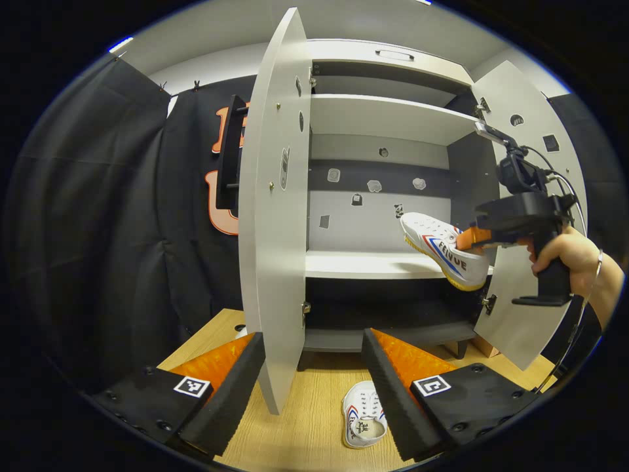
which farther the spot at pixel x=251, y=185 vs the spot at pixel x=137, y=252 = the spot at pixel x=137, y=252
the spot at pixel x=356, y=240 distance from viewpoint = 0.703 m
further back: the spot at pixel x=165, y=147 or the spot at pixel x=257, y=226 = the spot at pixel x=165, y=147
the spot at pixel x=407, y=331 camera depth = 0.458 m
Distance (the spot at pixel x=137, y=252, the spot at pixel x=257, y=226) = 0.993 m
depth reading for the spot at pixel x=148, y=141 = 0.740 m
